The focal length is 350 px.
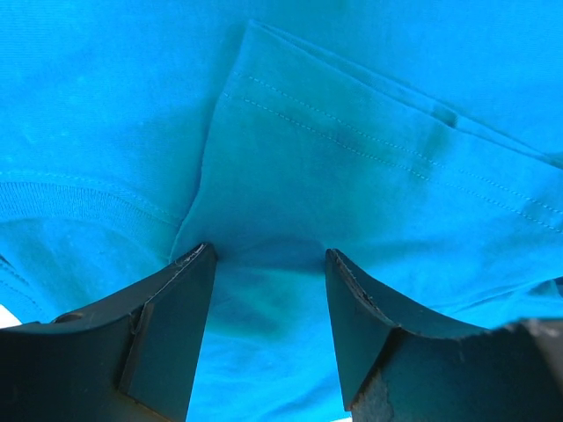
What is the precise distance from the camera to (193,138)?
124 millimetres

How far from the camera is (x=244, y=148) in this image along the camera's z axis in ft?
0.415

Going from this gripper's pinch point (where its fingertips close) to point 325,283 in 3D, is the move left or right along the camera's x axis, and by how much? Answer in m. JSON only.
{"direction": "right", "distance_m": 0.027}

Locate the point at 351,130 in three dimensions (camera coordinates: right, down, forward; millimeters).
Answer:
(27, -31, 128)

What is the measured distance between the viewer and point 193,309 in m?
0.121

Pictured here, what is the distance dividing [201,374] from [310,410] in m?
0.082

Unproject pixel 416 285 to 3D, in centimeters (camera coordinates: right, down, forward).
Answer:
(6.7, 3.4, 16.9)

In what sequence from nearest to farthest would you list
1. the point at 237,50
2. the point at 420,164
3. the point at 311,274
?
the point at 237,50 → the point at 420,164 → the point at 311,274

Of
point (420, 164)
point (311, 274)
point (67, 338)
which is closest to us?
point (67, 338)

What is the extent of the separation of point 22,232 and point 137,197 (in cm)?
4.6

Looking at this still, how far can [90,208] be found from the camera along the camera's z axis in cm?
13.1

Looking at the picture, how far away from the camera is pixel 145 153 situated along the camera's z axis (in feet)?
0.407

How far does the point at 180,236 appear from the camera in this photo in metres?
0.142

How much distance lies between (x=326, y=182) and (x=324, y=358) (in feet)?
0.353

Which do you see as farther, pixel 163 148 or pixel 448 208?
pixel 448 208

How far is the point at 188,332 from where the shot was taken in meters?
0.114

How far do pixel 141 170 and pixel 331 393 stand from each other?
17.6 cm

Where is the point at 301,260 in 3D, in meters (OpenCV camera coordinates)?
(0.010, 0.020, 0.155)

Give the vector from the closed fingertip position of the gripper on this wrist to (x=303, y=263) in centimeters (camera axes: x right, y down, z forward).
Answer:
(1.6, 0.5, 0.7)

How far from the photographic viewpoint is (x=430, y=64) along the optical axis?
119mm

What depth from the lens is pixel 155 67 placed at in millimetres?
109

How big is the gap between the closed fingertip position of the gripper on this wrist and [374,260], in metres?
0.049

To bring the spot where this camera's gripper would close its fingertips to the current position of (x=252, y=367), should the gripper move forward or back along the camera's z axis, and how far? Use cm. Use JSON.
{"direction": "forward", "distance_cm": 3.3}

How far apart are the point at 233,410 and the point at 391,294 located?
0.164 metres

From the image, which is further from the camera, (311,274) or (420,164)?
(311,274)

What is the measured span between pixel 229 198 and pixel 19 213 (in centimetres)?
7.7

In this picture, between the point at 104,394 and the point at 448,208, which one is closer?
the point at 104,394
